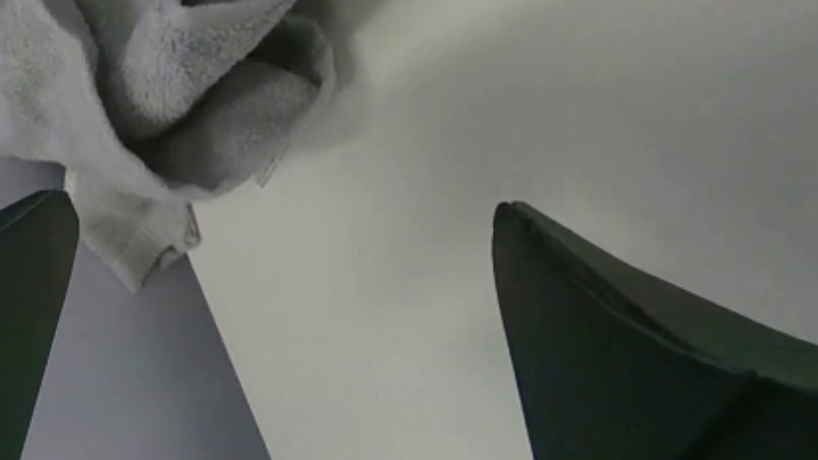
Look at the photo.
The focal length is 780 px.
The side offset from the fingertips to the grey towel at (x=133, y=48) works out to 39mm left.
The forward offset of the grey towel from the gripper's fingertips along the gripper's pointing direction is 57mm.
